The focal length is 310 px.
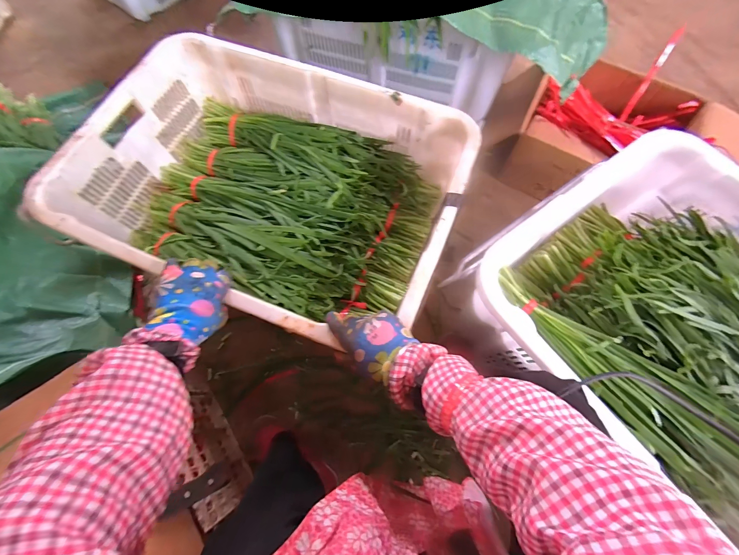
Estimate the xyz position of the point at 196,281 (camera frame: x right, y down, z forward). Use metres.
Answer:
(-0.225, 0.005, 0.409)

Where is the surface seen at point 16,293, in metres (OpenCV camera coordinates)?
(-0.684, 0.031, 0.609)

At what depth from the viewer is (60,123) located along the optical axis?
3.122 feet

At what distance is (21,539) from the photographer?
0.566 ft

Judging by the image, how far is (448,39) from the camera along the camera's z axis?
0.678 m

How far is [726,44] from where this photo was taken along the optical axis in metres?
1.171

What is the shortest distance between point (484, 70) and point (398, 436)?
2.828 ft

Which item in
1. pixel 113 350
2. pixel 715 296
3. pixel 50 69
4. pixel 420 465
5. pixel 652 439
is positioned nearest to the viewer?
pixel 113 350

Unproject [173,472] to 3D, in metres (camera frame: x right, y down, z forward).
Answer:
(-0.170, 0.169, 0.272)

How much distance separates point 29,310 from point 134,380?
1.762ft

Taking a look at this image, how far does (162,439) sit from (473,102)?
928 mm

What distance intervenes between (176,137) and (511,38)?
73.9 cm

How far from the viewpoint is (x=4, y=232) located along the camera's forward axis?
58.8 centimetres

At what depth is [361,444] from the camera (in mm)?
688

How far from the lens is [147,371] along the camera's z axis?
11.16 inches

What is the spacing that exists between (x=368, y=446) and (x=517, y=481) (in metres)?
0.513

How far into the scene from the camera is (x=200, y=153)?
2.409ft

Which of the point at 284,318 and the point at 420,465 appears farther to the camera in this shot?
the point at 420,465

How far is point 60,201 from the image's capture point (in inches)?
20.81

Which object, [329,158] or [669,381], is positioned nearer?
[669,381]

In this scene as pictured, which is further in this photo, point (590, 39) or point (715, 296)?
point (590, 39)

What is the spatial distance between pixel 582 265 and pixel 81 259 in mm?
1018

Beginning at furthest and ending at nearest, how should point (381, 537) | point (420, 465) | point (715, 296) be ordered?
point (420, 465)
point (715, 296)
point (381, 537)
